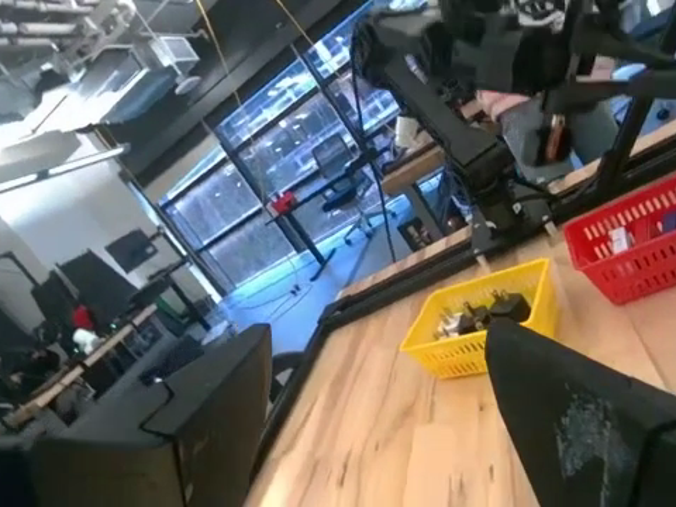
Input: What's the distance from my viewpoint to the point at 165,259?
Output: About 483.4 cm.
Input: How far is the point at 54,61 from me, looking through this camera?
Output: About 361.7 cm.
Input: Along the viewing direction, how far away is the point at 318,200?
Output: About 484.4 cm.
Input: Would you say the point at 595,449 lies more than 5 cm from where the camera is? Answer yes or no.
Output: Yes.
